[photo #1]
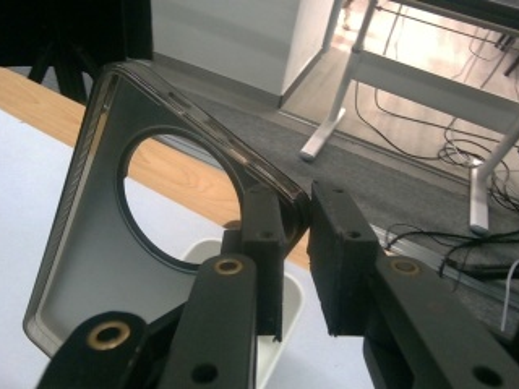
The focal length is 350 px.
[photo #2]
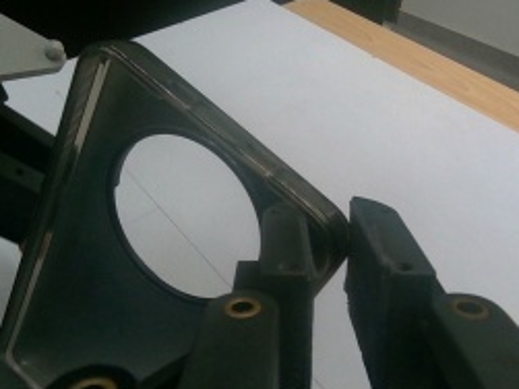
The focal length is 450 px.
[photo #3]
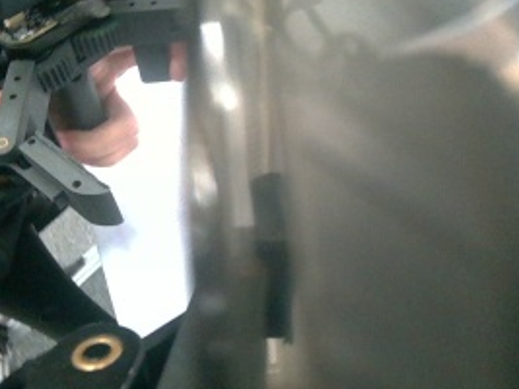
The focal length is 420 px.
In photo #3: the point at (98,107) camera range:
22.1 centimeters.
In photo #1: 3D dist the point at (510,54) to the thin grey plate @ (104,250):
339.0 centimeters.
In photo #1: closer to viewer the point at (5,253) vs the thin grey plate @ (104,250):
The thin grey plate @ (104,250).
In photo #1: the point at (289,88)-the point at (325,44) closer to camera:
The point at (289,88).
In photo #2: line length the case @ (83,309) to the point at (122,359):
2.2 centimeters.
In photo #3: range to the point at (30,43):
17.6 centimeters.
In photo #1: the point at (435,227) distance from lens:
143.6 centimeters.
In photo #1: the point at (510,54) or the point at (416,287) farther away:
The point at (510,54).
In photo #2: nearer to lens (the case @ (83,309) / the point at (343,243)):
The point at (343,243).
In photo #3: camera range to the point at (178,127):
38.0 centimeters.
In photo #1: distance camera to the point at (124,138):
11.2 centimeters.
